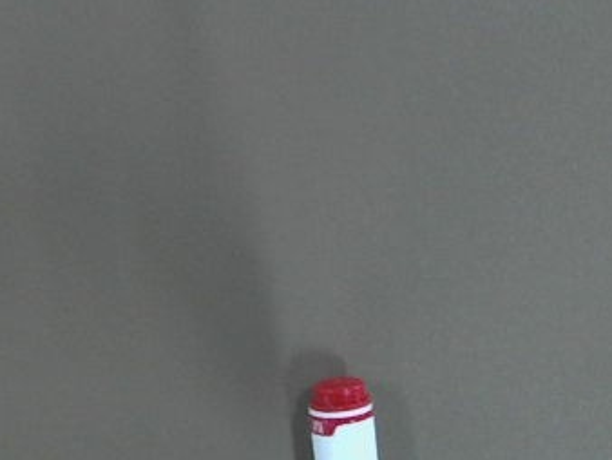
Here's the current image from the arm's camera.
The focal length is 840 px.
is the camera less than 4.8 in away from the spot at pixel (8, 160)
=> No.
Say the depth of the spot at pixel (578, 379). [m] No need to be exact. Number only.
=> 0.22
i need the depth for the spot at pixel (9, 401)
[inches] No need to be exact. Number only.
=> 8
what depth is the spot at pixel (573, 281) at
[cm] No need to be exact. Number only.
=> 22
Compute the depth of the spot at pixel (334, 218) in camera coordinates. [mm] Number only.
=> 212
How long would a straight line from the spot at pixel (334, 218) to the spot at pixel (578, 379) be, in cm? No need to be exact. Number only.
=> 8
